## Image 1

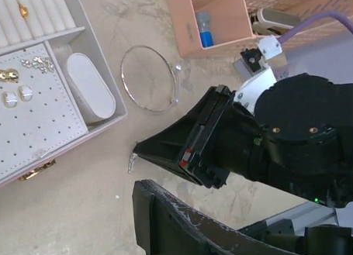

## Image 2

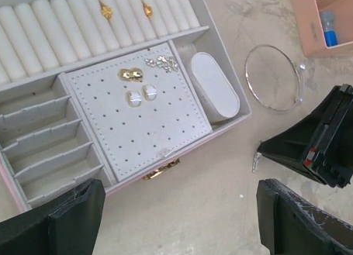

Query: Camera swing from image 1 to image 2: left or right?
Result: left
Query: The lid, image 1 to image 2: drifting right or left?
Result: right
